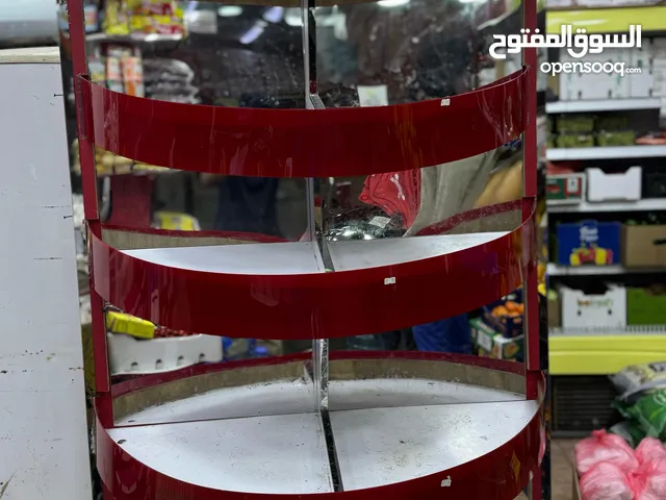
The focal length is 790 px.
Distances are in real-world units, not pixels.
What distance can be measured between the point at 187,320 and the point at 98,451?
42 cm

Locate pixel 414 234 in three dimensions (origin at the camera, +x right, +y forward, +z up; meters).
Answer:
(0.18, 1.71, 0.03)

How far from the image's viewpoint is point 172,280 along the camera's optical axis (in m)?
1.25

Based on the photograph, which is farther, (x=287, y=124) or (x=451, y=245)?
(x=451, y=245)

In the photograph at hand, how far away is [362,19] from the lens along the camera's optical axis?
285 cm

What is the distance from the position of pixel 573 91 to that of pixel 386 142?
9.02 feet

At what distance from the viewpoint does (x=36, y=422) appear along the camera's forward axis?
6.15ft

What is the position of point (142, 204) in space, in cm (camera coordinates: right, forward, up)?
(-51, 214, 12)

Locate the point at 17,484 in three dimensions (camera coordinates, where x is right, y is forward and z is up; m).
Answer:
(-0.76, 1.90, -0.56)

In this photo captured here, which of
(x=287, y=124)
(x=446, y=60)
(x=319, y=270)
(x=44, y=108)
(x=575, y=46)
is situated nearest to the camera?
(x=287, y=124)

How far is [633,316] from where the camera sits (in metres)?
3.87

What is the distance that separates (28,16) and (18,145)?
1.03ft

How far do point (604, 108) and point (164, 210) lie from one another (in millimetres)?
2160

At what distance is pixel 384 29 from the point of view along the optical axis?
2902 mm

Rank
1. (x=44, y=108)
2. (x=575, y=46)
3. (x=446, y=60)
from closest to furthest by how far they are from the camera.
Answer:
(x=44, y=108), (x=446, y=60), (x=575, y=46)

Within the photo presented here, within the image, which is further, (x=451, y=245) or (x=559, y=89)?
(x=559, y=89)

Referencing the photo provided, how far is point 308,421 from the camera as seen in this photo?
160 cm

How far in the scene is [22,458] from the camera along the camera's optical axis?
6.17ft

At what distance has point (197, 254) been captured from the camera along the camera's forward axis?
5.13 feet

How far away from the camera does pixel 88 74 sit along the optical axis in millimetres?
1431

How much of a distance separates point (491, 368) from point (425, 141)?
0.68 meters

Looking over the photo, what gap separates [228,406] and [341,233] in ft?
1.46
